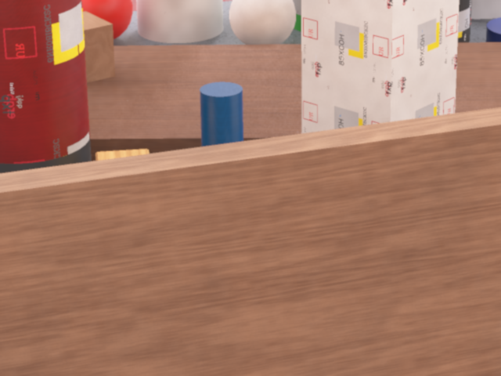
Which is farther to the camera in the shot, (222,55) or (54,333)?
(222,55)

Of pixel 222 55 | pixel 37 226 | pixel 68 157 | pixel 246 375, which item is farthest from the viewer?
pixel 222 55

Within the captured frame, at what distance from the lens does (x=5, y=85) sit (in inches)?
40.03

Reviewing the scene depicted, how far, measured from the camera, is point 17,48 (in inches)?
39.66

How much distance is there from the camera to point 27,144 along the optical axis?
1.033m

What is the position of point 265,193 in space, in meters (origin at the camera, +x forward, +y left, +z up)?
(0.693, -0.007, -0.002)

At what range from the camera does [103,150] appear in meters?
1.140

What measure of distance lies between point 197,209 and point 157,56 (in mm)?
629

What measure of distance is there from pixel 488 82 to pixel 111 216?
61.4 cm

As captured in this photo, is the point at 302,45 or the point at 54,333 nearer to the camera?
the point at 54,333

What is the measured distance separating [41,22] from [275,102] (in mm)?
248

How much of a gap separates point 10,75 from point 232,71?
286mm

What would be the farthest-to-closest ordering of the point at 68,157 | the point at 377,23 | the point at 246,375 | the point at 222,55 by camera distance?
1. the point at 222,55
2. the point at 68,157
3. the point at 377,23
4. the point at 246,375

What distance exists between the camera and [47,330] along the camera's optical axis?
686mm

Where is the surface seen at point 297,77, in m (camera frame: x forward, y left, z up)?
(1.250, -0.037, 0.086)

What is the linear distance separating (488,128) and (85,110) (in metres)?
0.409

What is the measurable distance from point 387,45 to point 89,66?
332mm

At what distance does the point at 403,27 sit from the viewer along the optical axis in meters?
0.986

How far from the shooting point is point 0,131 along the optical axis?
1030 millimetres

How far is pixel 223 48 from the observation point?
4.318 feet

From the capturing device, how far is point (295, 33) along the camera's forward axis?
1407 millimetres

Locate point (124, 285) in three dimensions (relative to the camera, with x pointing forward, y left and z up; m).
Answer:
(0.689, 0.054, -0.042)
